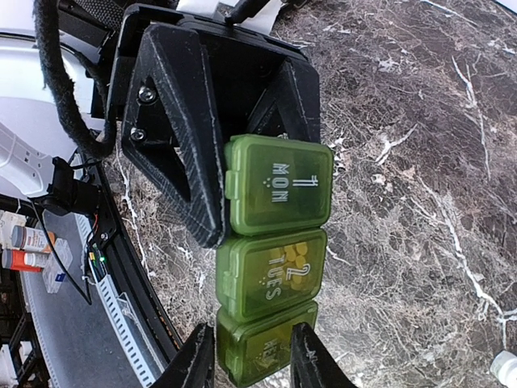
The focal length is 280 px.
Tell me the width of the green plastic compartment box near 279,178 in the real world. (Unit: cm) I'd say 2.8 centimetres.
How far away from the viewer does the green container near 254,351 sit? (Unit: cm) 8.4 centimetres.
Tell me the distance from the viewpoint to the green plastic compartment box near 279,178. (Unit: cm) Roughly 8.1 centimetres.
